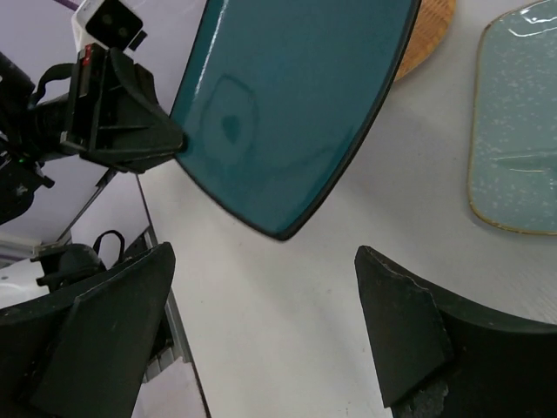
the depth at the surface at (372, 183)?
36.9 cm
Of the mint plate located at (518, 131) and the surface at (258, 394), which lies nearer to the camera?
the mint plate located at (518, 131)
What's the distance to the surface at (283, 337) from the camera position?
37.2 cm
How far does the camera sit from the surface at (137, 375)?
11.2 cm
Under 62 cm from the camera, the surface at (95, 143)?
yes
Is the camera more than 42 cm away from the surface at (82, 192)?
yes
